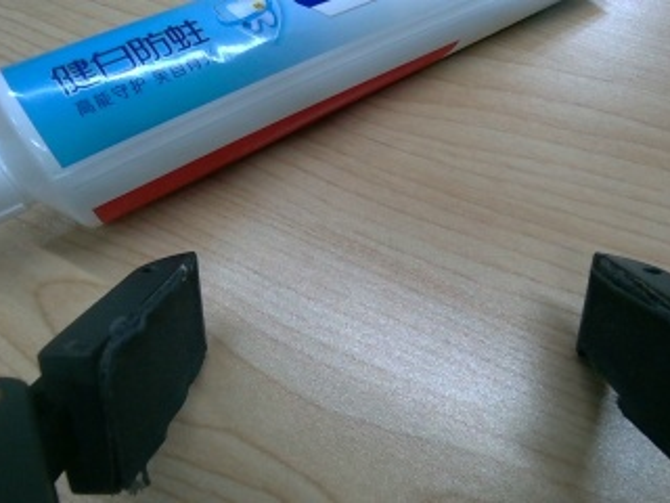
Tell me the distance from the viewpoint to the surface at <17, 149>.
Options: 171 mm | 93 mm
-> 93 mm
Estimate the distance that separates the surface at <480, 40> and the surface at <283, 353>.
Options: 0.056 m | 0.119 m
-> 0.119 m
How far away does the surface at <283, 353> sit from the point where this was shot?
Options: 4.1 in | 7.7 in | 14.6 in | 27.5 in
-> 4.1 in
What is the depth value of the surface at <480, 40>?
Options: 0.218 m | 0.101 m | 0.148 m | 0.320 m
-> 0.148 m
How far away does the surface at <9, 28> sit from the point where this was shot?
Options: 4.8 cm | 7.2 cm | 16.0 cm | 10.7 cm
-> 16.0 cm
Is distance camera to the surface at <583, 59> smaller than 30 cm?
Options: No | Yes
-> Yes
